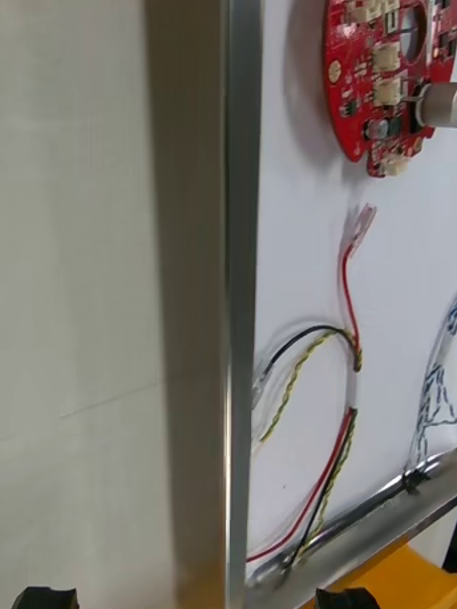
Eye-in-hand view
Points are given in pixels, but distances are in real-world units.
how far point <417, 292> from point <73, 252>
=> 19.4 centimetres
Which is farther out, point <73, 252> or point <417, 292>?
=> point <417, 292>
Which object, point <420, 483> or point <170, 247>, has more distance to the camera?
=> point <420, 483>
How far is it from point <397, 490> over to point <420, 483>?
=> 1.9 centimetres
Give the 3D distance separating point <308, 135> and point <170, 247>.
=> 6.8 centimetres
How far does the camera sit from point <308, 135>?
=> 20.1 centimetres
